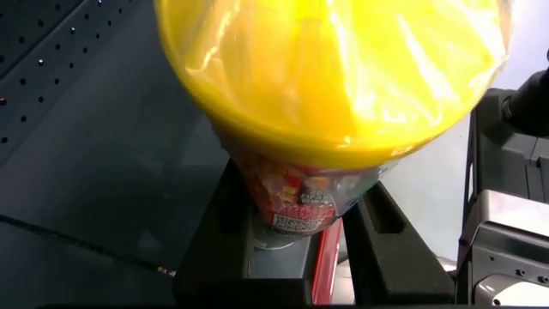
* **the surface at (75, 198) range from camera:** 9.7 inches.
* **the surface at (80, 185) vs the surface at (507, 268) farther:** The surface at (507, 268).
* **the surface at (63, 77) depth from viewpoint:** 11.8 inches.
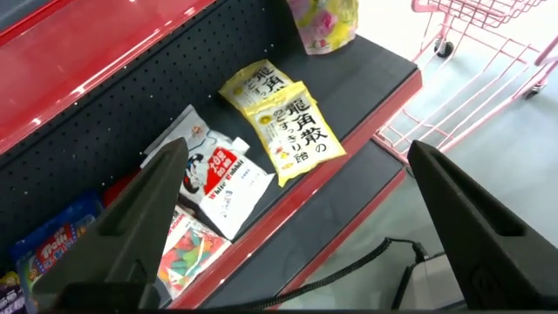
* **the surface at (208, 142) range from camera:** 21.2 inches.
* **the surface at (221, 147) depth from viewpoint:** 20.9 inches.
